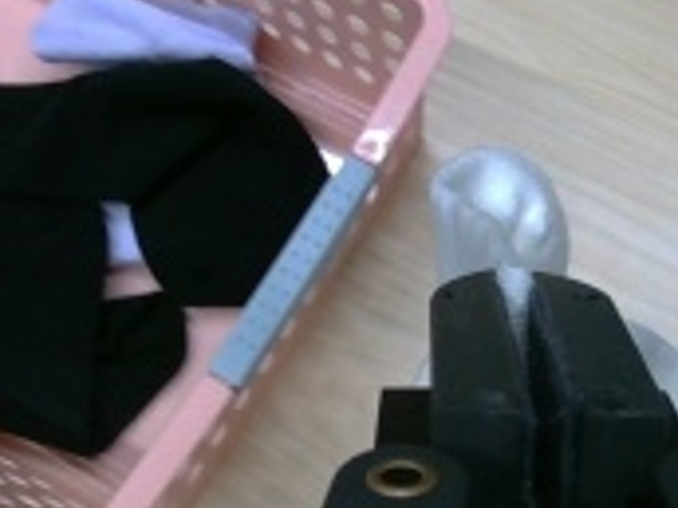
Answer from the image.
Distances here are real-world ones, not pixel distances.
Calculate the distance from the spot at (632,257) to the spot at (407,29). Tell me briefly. Just about 125 mm.
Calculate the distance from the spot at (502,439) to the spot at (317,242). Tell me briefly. Just about 182 mm.
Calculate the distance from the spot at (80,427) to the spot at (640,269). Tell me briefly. Just about 217 mm.
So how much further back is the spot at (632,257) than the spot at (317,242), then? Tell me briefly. Something like 72 mm.
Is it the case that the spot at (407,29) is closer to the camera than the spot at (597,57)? yes
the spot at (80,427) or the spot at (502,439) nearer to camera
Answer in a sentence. It looks like the spot at (502,439) is nearer.
